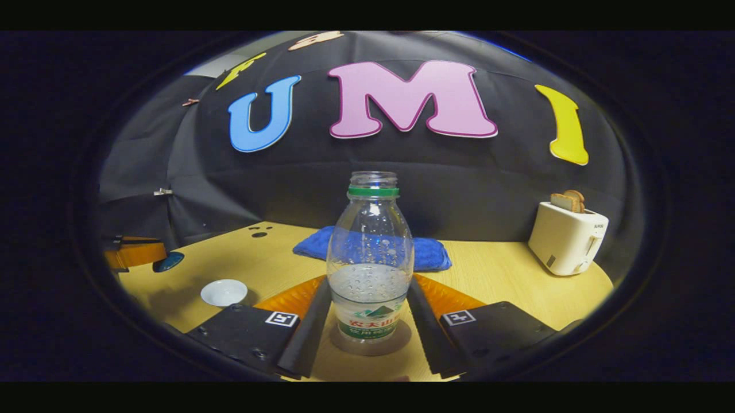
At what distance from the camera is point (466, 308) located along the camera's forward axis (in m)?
0.086

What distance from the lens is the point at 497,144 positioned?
32.3cm

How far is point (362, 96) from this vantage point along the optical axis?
0.356 meters

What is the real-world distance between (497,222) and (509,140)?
9.71 inches

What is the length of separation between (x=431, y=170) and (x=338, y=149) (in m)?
0.236

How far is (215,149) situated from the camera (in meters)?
0.518

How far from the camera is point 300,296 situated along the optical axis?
11.0 cm

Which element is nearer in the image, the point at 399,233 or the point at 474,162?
the point at 399,233

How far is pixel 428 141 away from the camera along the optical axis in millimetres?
375

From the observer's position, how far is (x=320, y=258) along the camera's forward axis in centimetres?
39.8

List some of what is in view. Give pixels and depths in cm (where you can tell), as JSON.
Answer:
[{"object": "table", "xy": [505, 275]}, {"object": "coaster", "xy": [370, 349]}, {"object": "toaster", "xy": [565, 238]}, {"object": "blue towel", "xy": [430, 252], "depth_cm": 36.2}, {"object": "water bottle", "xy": [371, 258]}, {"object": "teal lid", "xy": [167, 262]}]

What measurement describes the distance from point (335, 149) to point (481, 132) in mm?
362

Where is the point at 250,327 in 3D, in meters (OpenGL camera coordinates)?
(-0.051, -0.053, -0.061)

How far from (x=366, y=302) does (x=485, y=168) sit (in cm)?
43.3

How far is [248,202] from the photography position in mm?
625

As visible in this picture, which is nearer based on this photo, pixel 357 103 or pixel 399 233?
pixel 399 233

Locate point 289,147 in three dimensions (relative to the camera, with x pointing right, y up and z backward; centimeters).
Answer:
(-21.1, 25.2, -47.1)

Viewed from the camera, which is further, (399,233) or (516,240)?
(516,240)
